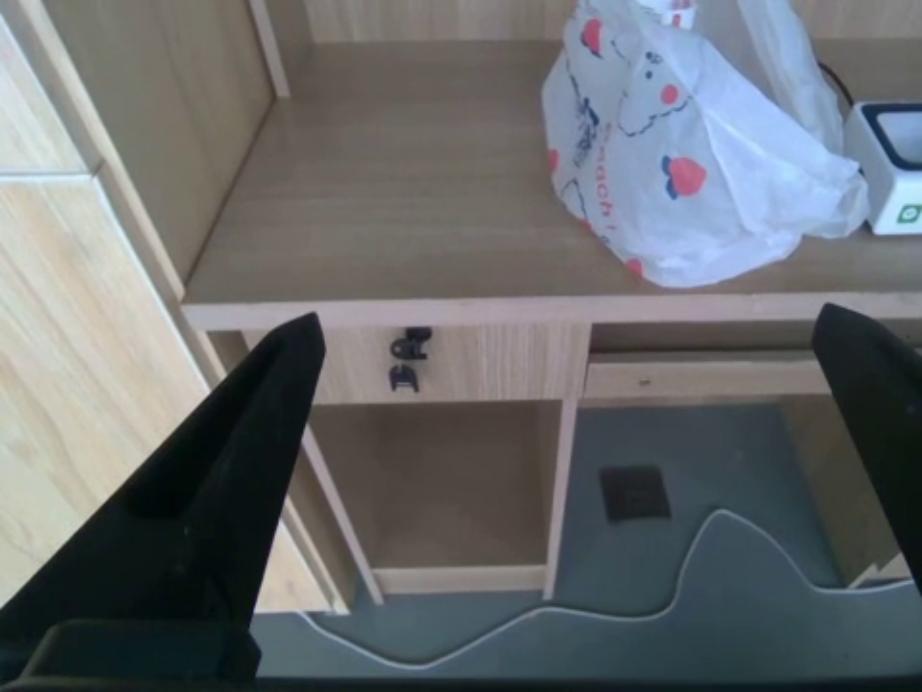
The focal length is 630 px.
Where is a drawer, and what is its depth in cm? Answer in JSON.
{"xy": [492, 362], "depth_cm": 55.1}
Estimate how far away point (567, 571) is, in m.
1.019
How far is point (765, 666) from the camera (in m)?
0.956
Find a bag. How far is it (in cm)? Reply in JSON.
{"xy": [702, 172], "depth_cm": 39.7}
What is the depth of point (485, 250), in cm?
51.7
